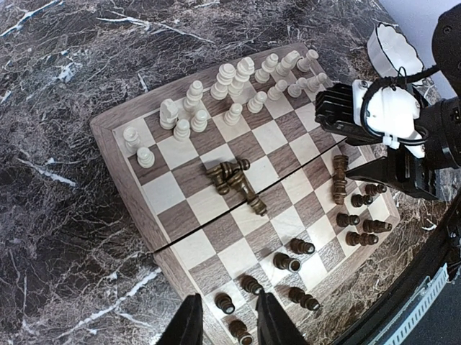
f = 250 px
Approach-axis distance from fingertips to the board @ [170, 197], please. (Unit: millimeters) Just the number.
130
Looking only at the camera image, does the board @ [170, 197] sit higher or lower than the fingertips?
higher
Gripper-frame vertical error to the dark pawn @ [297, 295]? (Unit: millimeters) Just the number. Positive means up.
-112
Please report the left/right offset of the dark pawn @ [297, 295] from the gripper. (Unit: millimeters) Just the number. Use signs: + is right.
69
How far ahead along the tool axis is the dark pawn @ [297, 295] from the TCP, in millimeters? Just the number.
89
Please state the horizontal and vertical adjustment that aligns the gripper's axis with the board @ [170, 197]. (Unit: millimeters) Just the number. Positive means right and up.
[-52, -22]
